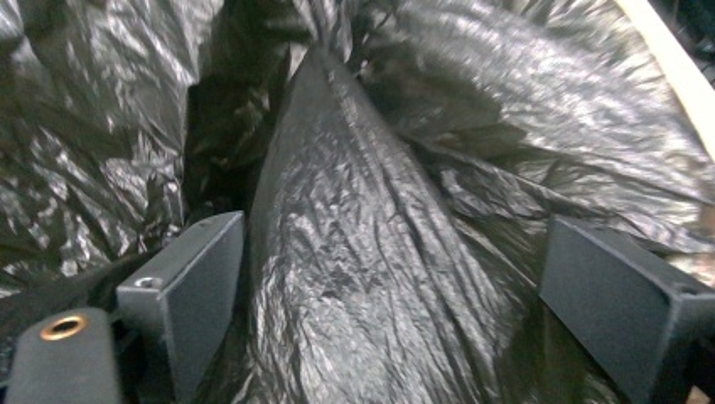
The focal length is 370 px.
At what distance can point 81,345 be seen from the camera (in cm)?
5.2

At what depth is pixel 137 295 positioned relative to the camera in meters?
0.06

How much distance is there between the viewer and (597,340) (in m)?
0.08

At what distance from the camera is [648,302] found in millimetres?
66
